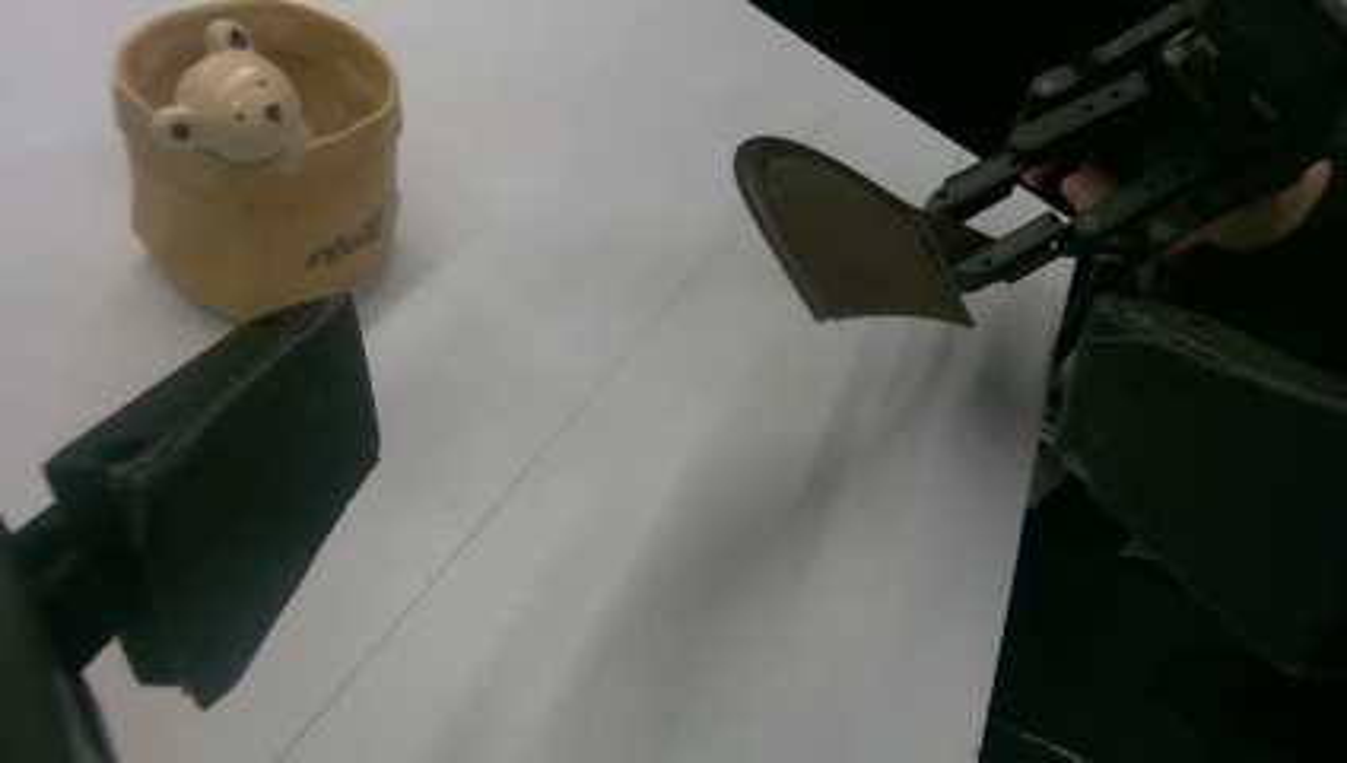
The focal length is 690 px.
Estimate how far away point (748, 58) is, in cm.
46.6
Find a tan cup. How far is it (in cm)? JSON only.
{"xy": [268, 240], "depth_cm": 21.3}
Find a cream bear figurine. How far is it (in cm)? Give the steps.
Pixel: (236, 119)
Opposite edges: (214, 158), (272, 62)
Size in the image = √((272 - 214)² + (158 - 62)²) = 112 px
Physical size ≈ 2.9 cm
Depth = focal length · physical size / size in the image = 690 · 2.9 / 112 = 17.9 cm
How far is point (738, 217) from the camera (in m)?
0.374
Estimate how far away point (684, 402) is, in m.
0.297
